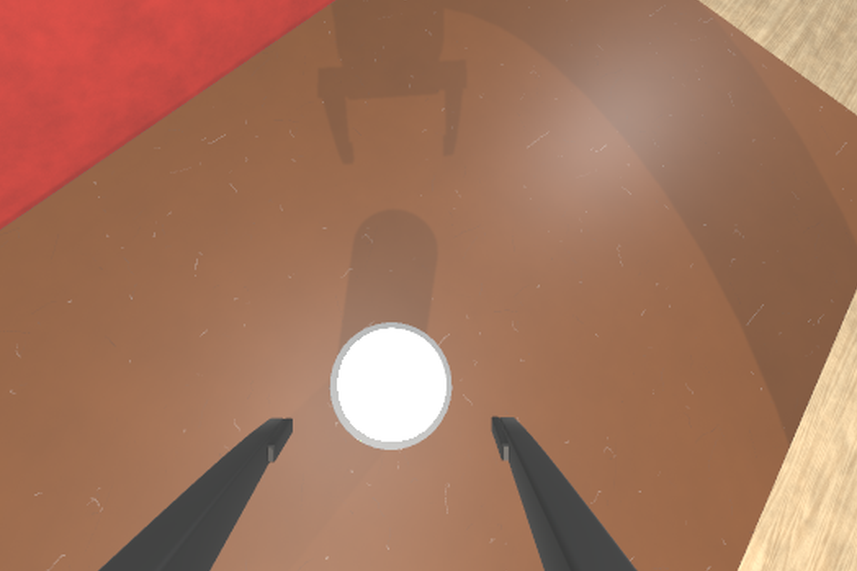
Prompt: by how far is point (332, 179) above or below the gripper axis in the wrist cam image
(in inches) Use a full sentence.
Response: In the end effector's frame, point (332, 179)'s up/down displacement from the approach line is 4.1 inches up.

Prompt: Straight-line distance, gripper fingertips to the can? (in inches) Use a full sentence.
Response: From the fingertips, the distance to the can comes to 3.5 inches.

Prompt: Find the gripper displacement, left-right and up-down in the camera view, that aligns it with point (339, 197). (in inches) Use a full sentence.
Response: The end effector points straight at point (339, 197) after shifting 2.5 inches left and 3.5 inches up.

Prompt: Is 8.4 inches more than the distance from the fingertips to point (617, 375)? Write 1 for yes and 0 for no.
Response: 0

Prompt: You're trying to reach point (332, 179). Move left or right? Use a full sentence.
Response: With respect to the fingers, point (332, 179) is located on the left.

